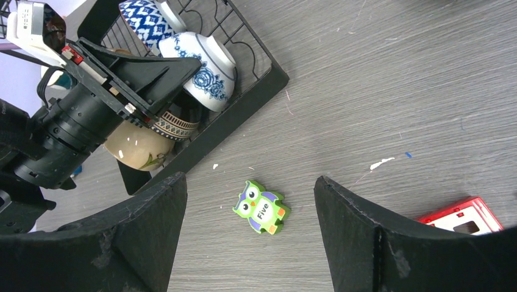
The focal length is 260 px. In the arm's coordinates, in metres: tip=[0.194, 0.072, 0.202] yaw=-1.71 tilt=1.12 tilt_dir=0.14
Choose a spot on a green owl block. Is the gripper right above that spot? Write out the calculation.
Green owl block: pixel (259, 207)
Spot straight below the gripper: (334, 187)
Gap right in the image ≈ -0.093 m
Gap up in the image ≈ -0.024 m
Image right, in the arm's axes = (cos(yaw), sin(yaw)) = (cos(-1.71), sin(-1.71)) = (-0.139, -0.990)
Image up, in the arm's axes = (-sin(yaw), cos(yaw)) = (0.990, -0.139)
Move = gap right × image right + gap up × image up = -0.093 × (-0.139, -0.990) + (-0.024) × (0.990, -0.139) = (-0.011, 0.095) m
New position = tip + move = (0.194, 0.072) + (-0.011, 0.095) = (0.183, 0.167) m
Length of the move = √((-0.011)² + 0.095²) = 0.096 m
Lined up (within 0.02 m)? 0.096 ≥ 0.02, so no
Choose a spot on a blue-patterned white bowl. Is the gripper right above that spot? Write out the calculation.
Blue-patterned white bowl: pixel (210, 85)
Spot straight below the gripper: (334, 187)
Gap right in the image ≈ -0.118 m
Gap up in the image ≈ 0.122 m
Image right, in the arm's axes = (cos(yaw), sin(yaw)) = (cos(-1.71), sin(-1.71)) = (-0.139, -0.990)
Image up, in the arm's axes = (-sin(yaw), cos(yaw)) = (0.990, -0.139)
Move = gap right × image right + gap up × image up = -0.118 × (-0.139, -0.990) + 0.122 × (0.990, -0.139) = (0.137, 0.100) m
New position = tip + move = (0.194, 0.072) + (0.137, 0.100) = (0.331, 0.172) m
Length of the move = √(0.137² + 0.100²) = 0.170 m
Lined up (within 0.02 m)? 0.170 ≥ 0.02, so no
